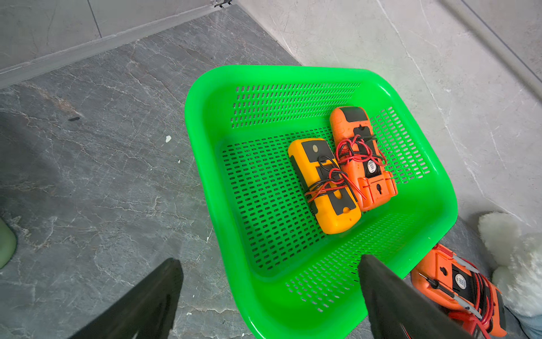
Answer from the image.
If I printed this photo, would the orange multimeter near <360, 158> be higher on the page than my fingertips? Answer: yes
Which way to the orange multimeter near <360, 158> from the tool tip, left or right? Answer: right
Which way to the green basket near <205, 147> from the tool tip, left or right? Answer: left
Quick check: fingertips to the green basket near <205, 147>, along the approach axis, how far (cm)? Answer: 9.5 centimetres
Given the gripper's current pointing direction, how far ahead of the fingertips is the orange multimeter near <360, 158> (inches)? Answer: 8.6 inches
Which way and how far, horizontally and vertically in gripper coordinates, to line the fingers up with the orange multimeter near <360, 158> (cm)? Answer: right 14.7 centimetres; down 4.7 centimetres
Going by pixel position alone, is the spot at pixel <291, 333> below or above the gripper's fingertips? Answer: below
